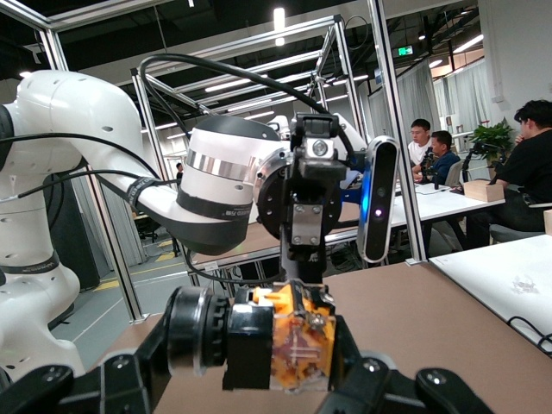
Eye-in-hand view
Is the surface at (276, 231) nearer the camera than the switch at (290, 337) is? Answer yes or no. Answer: no
Check whether the distance from the camera to the surface at (534, 159) is below 150 cm. Answer yes or no. Answer: no
Please verify whether the lens is less than 17 cm from the surface at (153, 196). Answer yes or no. Answer: no
Say the depth of the surface at (429, 373). (Unit: cm) Answer: 10.6 cm from the camera.
Say which is more distant from the camera: the surface at (117, 182) or the surface at (241, 325). Answer: The surface at (117, 182) is the farther one.
The surface at (267, 145) closer than 23 cm to the lens? Answer yes or no. Answer: no
